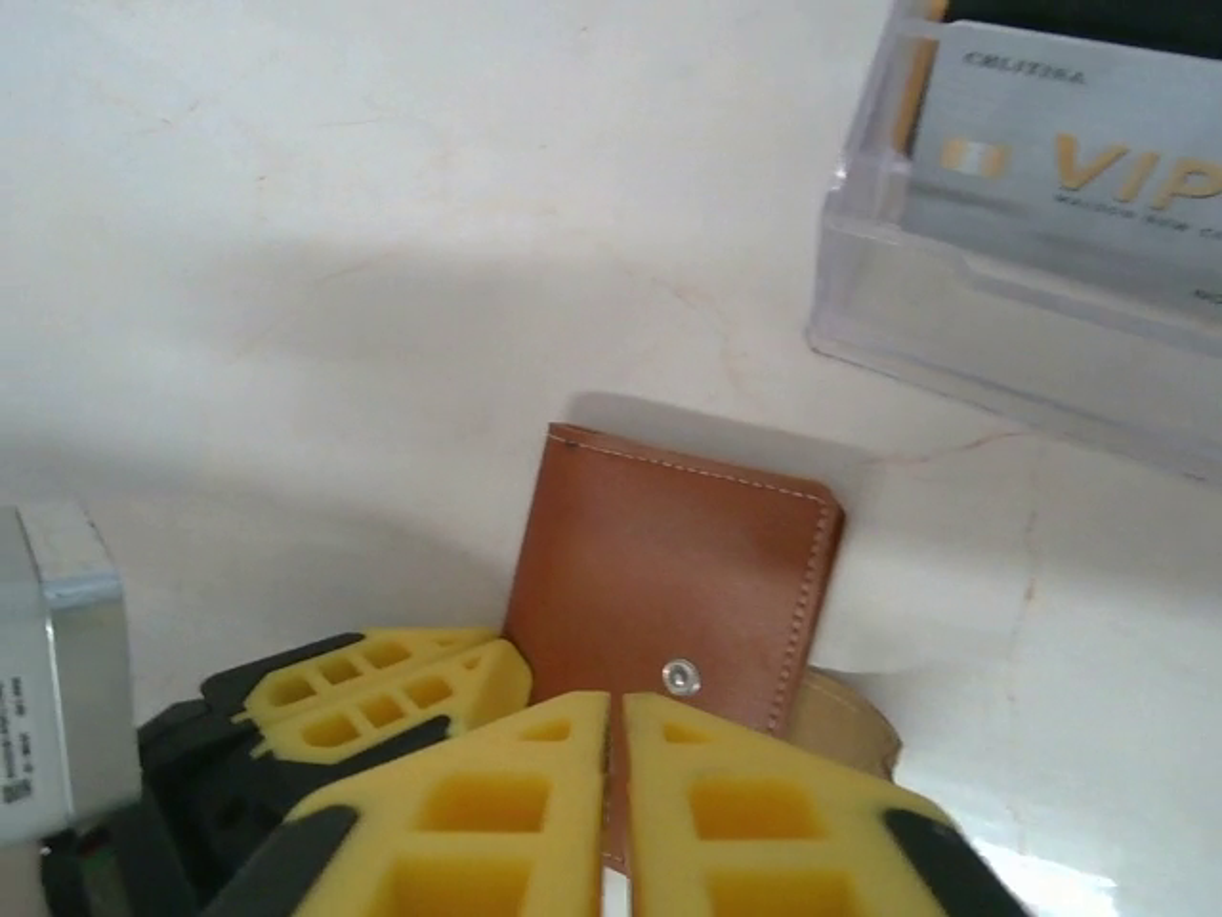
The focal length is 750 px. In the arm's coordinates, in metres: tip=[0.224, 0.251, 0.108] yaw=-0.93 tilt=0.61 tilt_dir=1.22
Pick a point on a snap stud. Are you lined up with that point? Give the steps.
Snap stud: pixel (680, 677)
Going straight down, the gripper lands at: (744, 617)
Offset right in the image ≈ -0.015 m
Offset up in the image ≈ -0.015 m
Image right, in the arm's axes = (cos(yaw), sin(yaw)) = (cos(-0.93), sin(-0.93)) = (0.598, -0.802)
Image up, in the arm's axes = (-sin(yaw), cos(yaw)) = (0.802, 0.598)
Move = offset right * image right + offset up * image up = -0.015 * (0.598, -0.802) + (-0.015) * (0.802, 0.598) = (-0.021, 0.003) m
Goal = tip + move = (0.224, 0.251) + (-0.021, 0.003) = (0.203, 0.254) m
Length of the move = sqrt((-0.021)^2 + 0.003^2) = 0.021 m
Lined up (within 0.02 m)? 0.021 >= 0.02, so no
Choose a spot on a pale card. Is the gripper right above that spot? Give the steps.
Pale card: pixel (1070, 169)
Going straight down, the gripper lands at: (744, 617)
Offset right in the image ≈ 0.063 m
Offset up in the image ≈ 0.088 m
Image right, in the arm's axes = (cos(yaw), sin(yaw)) = (cos(-0.93), sin(-0.93)) = (0.598, -0.802)
Image up, in the arm's axes = (-sin(yaw), cos(yaw)) = (0.802, 0.598)
Move = offset right * image right + offset up * image up = 0.063 * (0.598, -0.802) + 0.088 * (0.802, 0.598) = (0.108, 0.002) m
Goal = tip + move = (0.224, 0.251) + (0.108, 0.002) = (0.332, 0.253) m
Length of the move = sqrt(0.108^2 + 0.002^2) = 0.108 m
Lined up (within 0.02 m)? 0.108 >= 0.02, so no
